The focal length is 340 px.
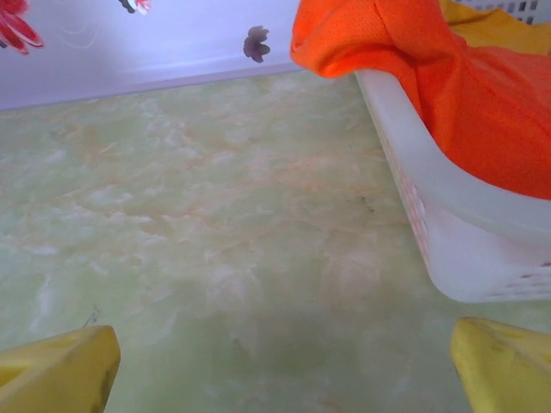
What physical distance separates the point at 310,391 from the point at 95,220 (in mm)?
198

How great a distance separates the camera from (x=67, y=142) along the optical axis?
1.123ft

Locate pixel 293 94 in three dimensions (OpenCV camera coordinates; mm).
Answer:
(16, -119, 352)

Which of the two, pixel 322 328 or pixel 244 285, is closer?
pixel 322 328

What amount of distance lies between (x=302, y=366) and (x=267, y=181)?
0.140 m

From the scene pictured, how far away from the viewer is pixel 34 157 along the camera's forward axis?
330 millimetres

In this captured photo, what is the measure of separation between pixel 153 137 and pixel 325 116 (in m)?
0.167

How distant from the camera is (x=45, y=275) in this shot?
22.2 centimetres

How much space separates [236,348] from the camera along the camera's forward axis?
17.3cm

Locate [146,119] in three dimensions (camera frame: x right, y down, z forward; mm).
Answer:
(-140, -94, 355)

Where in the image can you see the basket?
[430,206]

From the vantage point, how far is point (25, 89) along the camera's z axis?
0.438 meters

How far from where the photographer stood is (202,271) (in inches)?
8.24

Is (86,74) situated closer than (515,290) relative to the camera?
No

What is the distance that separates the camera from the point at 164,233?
0.236m

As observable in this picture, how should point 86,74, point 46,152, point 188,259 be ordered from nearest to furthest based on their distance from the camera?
point 188,259
point 46,152
point 86,74

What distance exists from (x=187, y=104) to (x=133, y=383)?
0.284 meters

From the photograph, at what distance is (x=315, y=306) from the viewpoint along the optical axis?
18.4 centimetres
